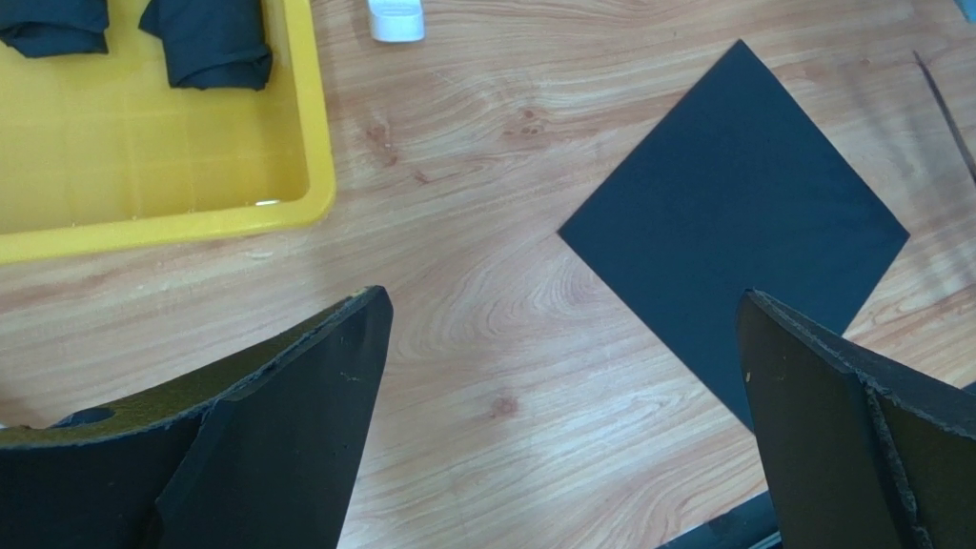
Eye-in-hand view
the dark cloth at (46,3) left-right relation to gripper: left
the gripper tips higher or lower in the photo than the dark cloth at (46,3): lower
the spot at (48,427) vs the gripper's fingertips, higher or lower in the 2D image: lower
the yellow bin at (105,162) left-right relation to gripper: left
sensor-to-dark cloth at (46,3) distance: 28.5 centimetres
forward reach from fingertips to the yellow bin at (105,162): 14.2 centimetres
